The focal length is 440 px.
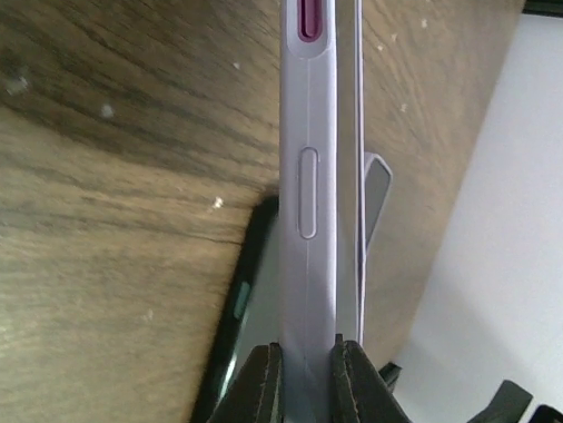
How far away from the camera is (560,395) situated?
27.65 inches

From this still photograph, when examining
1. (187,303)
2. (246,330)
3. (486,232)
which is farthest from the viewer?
(486,232)

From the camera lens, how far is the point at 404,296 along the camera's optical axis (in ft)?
2.075

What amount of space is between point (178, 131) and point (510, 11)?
70.2 centimetres

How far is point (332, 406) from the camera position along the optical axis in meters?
0.085

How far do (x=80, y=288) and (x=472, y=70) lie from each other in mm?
557

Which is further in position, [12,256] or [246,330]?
[246,330]

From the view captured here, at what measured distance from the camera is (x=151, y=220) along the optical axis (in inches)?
6.29

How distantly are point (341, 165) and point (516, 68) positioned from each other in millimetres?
856

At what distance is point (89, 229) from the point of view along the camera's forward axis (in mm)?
138

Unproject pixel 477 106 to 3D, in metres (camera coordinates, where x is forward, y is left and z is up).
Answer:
(0.669, -0.310, 0.166)

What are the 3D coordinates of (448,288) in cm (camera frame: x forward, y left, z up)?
(80.0, -31.4, -14.5)

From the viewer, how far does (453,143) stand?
591mm

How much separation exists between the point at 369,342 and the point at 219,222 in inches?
15.41

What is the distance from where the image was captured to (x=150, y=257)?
6.50 inches

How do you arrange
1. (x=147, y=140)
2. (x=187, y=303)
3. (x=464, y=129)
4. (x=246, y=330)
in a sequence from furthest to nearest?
(x=464, y=129) > (x=246, y=330) > (x=187, y=303) > (x=147, y=140)

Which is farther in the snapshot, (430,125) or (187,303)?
(430,125)

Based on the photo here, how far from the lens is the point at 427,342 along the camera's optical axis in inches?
31.79

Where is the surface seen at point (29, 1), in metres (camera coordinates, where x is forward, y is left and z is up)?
(0.104, 0.059, 0.049)

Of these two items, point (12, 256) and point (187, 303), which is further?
point (187, 303)

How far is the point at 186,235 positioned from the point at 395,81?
22.1 centimetres

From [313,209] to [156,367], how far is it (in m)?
0.137

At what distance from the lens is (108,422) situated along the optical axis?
0.174 meters
